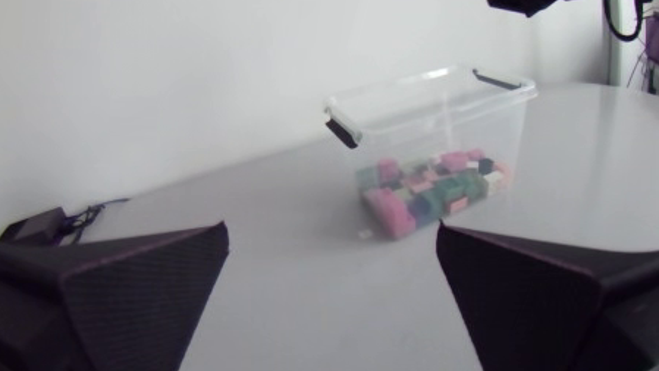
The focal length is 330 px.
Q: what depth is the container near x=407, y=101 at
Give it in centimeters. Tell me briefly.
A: Approximately 53.5 cm.
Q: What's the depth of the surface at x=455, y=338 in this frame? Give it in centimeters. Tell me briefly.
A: Roughly 30.7 cm from the viewpoint.
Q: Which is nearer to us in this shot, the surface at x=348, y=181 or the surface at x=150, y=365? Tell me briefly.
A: Should be the surface at x=150, y=365.
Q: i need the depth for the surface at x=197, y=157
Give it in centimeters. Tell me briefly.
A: Depth: 74.9 cm.
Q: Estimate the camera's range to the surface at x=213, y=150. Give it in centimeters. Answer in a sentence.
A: It's roughly 75.3 cm from the lens.
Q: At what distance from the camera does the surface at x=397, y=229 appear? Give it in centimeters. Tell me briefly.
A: About 44.8 cm.
